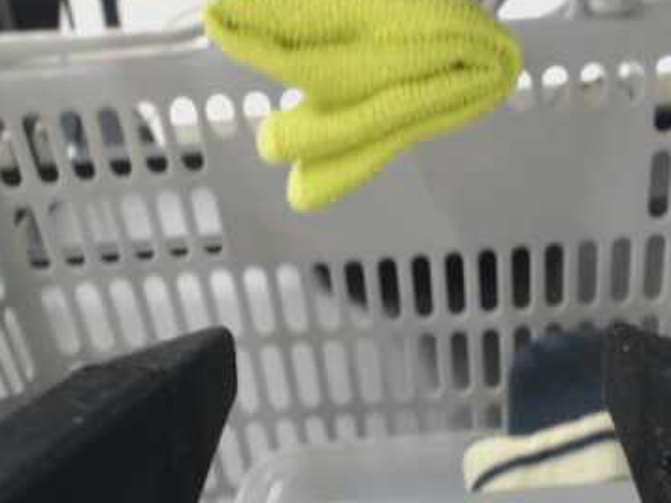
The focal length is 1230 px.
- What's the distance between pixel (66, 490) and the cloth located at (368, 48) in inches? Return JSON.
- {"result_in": 9.8}
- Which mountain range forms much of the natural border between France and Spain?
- The Pyrenees
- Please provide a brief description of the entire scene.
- A pale plastic basket with slotted walls fills most of the view, with a folded bright yellow-green fabric item near its upper edge. At the lower right lie a dark blue fabric item and a cream one with a dark stripe. The two black fingers of a gripper extend into the view from the lower left and lower right.
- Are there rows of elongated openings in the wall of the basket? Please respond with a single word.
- Yes
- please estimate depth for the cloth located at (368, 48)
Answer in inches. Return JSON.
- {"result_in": 13.3}
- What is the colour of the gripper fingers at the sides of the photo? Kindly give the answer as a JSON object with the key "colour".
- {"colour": "black"}
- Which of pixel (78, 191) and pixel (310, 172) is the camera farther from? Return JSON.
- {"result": "pixel (78, 191)"}
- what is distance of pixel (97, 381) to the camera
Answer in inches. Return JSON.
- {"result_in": 4.9}
